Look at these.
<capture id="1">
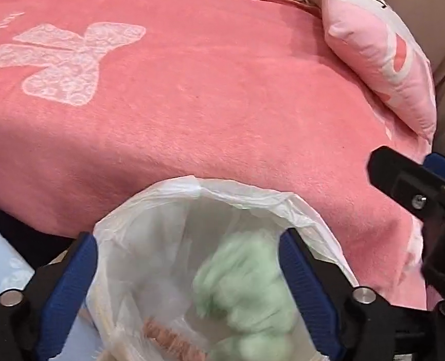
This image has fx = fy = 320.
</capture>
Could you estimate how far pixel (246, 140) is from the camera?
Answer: About 39.0 cm.
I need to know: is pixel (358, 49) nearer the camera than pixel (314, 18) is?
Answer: Yes.
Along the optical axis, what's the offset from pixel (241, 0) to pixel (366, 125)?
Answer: About -26.9 cm.
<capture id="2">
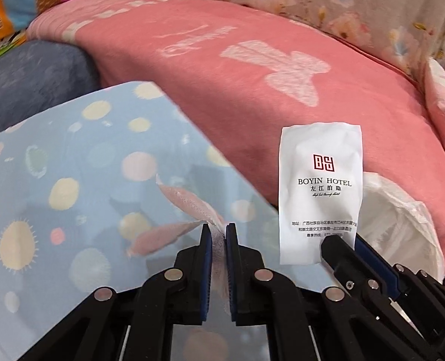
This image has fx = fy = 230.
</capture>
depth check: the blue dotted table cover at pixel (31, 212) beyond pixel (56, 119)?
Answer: No.
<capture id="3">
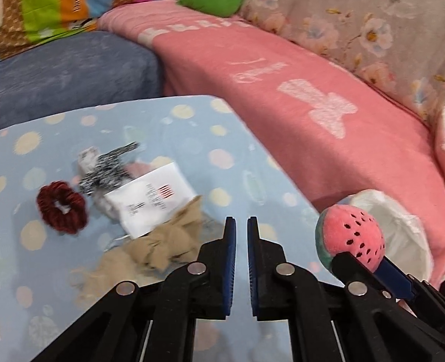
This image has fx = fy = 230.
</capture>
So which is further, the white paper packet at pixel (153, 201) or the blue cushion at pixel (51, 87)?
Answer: The blue cushion.
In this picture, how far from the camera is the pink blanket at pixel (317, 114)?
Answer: About 52.7 cm.
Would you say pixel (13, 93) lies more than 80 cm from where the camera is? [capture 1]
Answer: No.
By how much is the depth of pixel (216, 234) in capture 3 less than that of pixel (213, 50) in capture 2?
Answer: 10.5 cm.
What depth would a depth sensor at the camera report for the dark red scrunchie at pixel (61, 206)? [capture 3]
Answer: About 27.0 cm.
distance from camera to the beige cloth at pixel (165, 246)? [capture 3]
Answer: About 25.0 cm.
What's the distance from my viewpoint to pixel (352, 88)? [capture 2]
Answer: About 45.7 cm.
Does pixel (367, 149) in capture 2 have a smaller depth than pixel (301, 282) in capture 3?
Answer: No.
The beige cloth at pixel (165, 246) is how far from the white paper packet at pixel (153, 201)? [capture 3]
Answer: About 6.2 cm.
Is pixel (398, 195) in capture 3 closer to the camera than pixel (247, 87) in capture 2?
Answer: No.
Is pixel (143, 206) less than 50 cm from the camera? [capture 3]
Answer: Yes.
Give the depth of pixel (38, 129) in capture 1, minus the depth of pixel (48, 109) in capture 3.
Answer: -10.4 cm.
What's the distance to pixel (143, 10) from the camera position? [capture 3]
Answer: About 75.3 cm.
